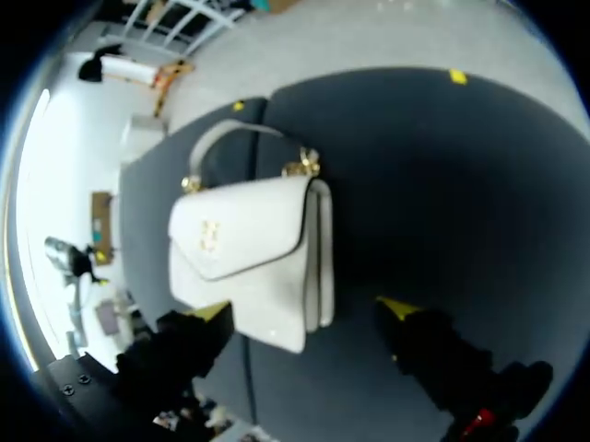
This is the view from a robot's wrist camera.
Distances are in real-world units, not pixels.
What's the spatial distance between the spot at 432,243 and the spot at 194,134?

The real-world distance between the spot at 432,243 and the spot at 194,134 is approximately 37.3 cm.

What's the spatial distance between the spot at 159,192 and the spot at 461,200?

The real-world distance between the spot at 159,192 and the spot at 461,200 is approximately 52.9 cm.

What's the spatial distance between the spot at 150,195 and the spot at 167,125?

The real-world distance between the spot at 150,195 and the spot at 167,125 is approximately 255.6 cm.

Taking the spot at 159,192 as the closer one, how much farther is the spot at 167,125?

Depth-wise, the spot at 167,125 exceeds the spot at 159,192 by 160.2 cm.

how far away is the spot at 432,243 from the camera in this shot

In this image, the depth of the spot at 432,243 is roughly 13.0 cm.

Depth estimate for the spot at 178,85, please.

The spot at 178,85 has a depth from the camera of 193.3 cm.

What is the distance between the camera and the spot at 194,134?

From the viewpoint of this photo, the spot at 194,134 is 27.8 cm away.

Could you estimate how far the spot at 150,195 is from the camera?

The distance from the camera to the spot at 150,195 is 40.2 cm.

